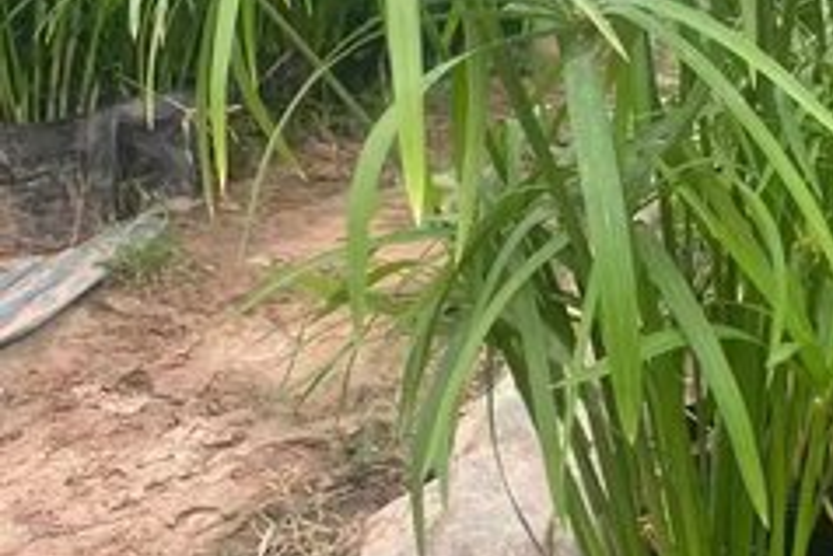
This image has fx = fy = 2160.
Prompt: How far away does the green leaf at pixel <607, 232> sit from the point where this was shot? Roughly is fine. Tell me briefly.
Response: About 3 feet from the camera.

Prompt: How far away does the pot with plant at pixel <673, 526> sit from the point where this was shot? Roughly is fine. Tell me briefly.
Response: Estimated at 4 feet.

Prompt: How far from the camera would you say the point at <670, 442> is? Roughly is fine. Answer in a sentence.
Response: It's roughly 4 feet from the lens.

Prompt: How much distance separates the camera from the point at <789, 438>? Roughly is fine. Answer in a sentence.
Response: Its depth is about 4 feet.

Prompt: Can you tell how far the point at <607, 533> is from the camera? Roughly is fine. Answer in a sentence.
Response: I'd estimate 4 feet.

